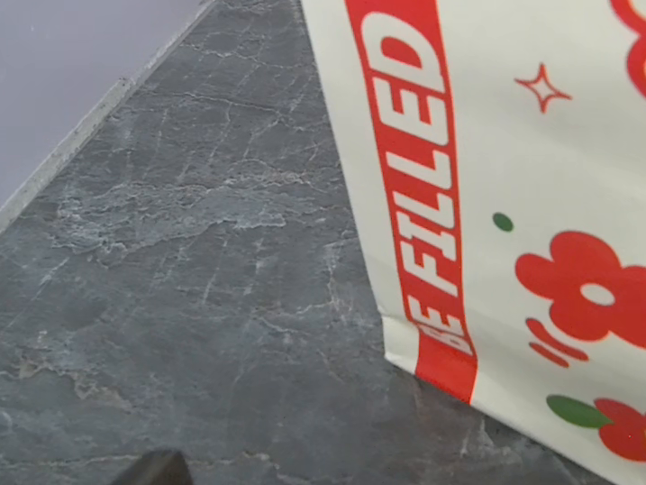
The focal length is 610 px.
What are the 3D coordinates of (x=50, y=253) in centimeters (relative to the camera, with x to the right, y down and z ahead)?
(-10.2, 0.1, 27.7)

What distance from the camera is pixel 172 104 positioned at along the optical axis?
31.9 cm

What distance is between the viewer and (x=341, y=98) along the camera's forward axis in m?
0.126

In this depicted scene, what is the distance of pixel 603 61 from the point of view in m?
0.076

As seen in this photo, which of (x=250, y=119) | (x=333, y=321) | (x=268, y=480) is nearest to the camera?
(x=268, y=480)

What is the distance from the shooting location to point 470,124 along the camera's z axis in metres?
0.105

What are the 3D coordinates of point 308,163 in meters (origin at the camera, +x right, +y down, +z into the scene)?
(-0.004, -0.033, 0.275)

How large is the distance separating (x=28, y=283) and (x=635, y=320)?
22.9 centimetres

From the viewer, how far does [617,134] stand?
0.084m

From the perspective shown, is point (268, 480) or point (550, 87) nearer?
point (550, 87)

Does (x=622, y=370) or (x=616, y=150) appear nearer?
(x=616, y=150)

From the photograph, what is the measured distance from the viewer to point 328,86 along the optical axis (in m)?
0.126

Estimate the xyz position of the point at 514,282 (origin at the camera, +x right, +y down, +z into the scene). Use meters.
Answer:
(0.043, 0.009, 0.131)

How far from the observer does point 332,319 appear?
0.227 metres

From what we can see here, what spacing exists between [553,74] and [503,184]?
30 mm

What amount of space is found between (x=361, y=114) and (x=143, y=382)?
0.141 meters

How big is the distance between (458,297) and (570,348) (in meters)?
0.030

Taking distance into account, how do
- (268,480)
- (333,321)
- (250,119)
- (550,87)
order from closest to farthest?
(550,87), (268,480), (333,321), (250,119)

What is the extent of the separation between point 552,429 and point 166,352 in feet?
0.439

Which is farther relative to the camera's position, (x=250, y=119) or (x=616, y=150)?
(x=250, y=119)

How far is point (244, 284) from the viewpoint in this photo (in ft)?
0.804

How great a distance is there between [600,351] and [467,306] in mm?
35

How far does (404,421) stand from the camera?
7.87 inches
